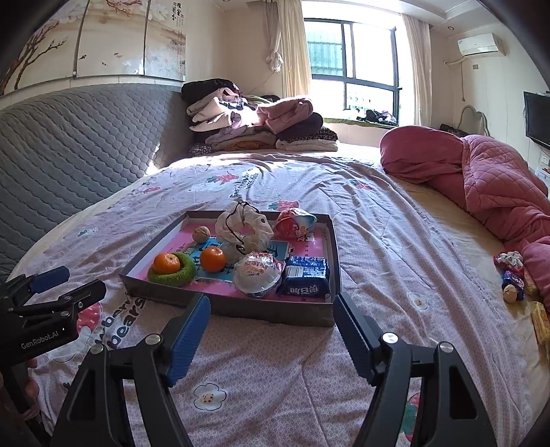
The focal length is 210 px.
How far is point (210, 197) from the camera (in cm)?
55.6
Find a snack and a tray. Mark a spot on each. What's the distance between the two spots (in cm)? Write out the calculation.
Snack: pixel (306, 276), depth ~ 23.7 cm
Tray: pixel (228, 301), depth ~ 21.6 cm
Gap in the image plane ~ 9.0 cm
Depth gap = 23.7 - 21.6 = 2.1 cm
Total distance = sqrt(gap in the image plane**2 + depth gap**2) = sqrt(9.0**2 + 2.1**2) = 9.2 cm
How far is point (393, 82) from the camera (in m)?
2.26
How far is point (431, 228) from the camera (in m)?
0.38
